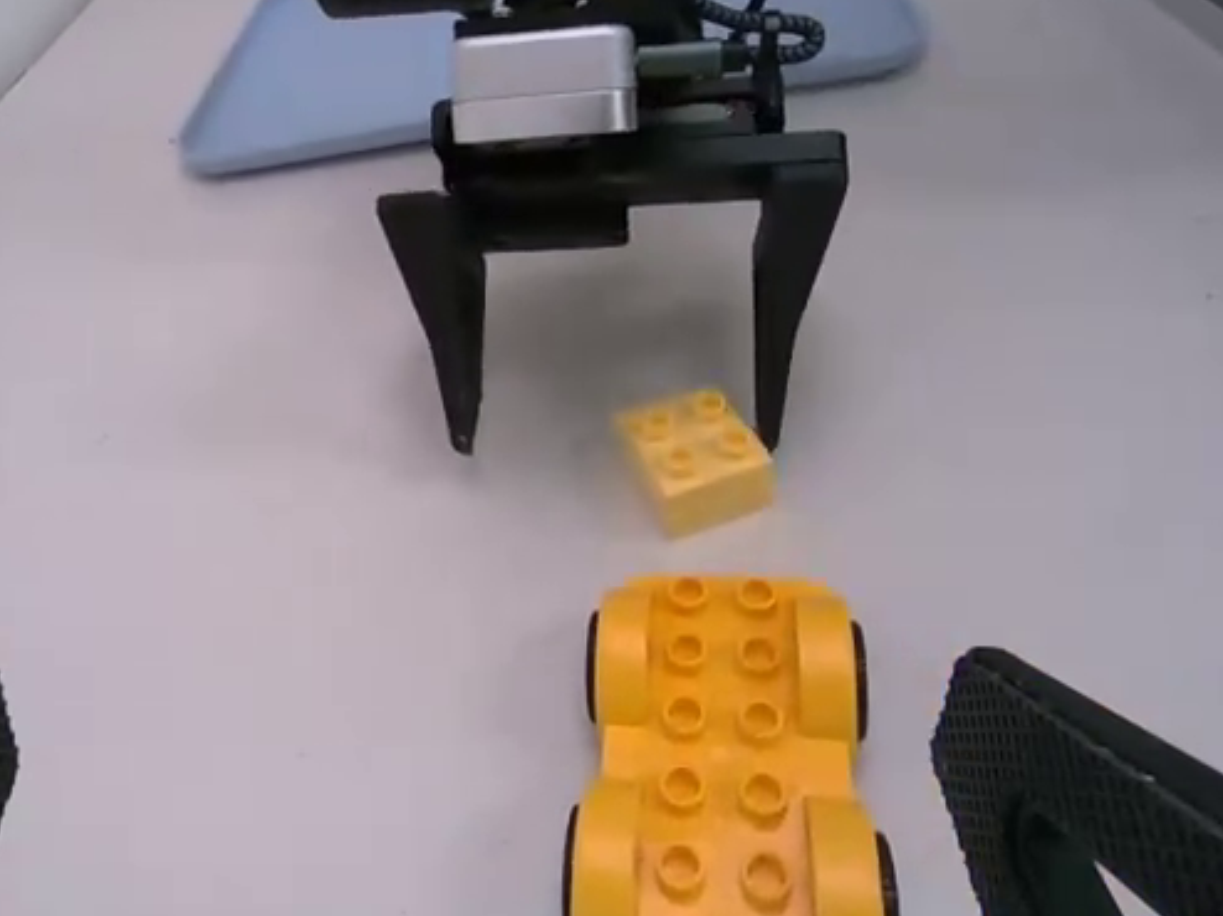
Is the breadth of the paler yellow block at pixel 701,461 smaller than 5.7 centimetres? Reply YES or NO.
YES.
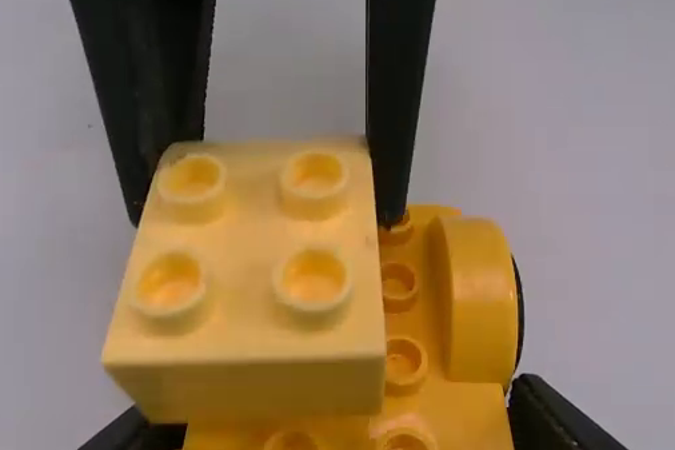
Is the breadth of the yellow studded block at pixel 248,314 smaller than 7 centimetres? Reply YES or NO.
YES.
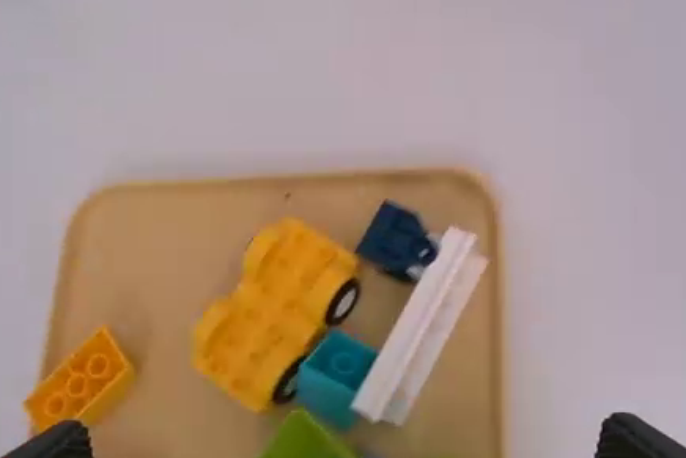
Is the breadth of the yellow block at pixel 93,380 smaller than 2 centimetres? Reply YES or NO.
NO.
